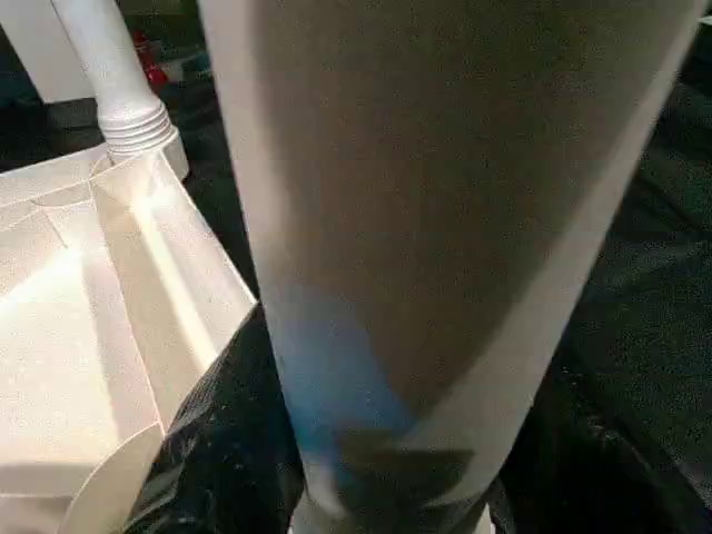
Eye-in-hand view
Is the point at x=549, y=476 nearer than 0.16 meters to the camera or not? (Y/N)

Y.

